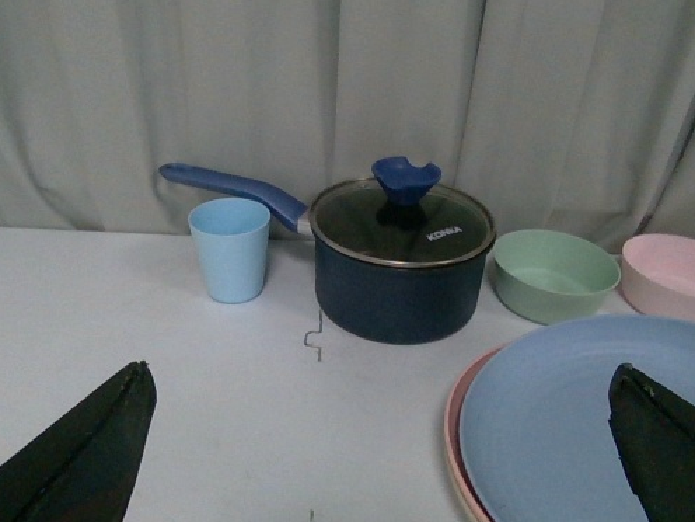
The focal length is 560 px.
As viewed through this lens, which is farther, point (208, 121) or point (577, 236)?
point (577, 236)

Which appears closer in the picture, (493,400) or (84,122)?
(493,400)

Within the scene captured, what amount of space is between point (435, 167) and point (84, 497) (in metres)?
0.46

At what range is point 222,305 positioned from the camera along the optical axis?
1.788 feet

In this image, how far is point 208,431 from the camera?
1.361 ft

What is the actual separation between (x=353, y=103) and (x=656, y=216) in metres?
0.35

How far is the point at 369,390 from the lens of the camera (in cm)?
45.8

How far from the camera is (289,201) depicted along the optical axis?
55.2 centimetres

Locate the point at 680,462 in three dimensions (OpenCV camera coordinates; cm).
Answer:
(4.9, 3.0, 8.5)

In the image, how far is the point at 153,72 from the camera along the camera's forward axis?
1.732 ft

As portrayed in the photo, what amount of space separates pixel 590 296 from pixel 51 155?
22.12 inches

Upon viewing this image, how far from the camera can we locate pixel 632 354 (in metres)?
0.47

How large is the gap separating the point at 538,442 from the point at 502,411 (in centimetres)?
3.2

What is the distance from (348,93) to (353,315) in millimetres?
209

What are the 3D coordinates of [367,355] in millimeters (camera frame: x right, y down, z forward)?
(17, 83, 495)

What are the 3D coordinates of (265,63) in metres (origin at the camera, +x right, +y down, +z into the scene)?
(-0.077, -0.183, 0.514)

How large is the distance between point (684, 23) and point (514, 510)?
436 millimetres

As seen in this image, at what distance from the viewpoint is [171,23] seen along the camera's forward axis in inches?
19.76

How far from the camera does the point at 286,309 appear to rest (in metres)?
0.55

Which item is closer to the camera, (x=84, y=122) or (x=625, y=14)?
(x=625, y=14)

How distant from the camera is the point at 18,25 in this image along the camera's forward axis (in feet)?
1.64

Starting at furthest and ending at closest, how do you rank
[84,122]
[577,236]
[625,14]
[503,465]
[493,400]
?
[577,236] → [84,122] → [625,14] → [493,400] → [503,465]

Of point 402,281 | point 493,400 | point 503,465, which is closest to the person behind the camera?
point 503,465
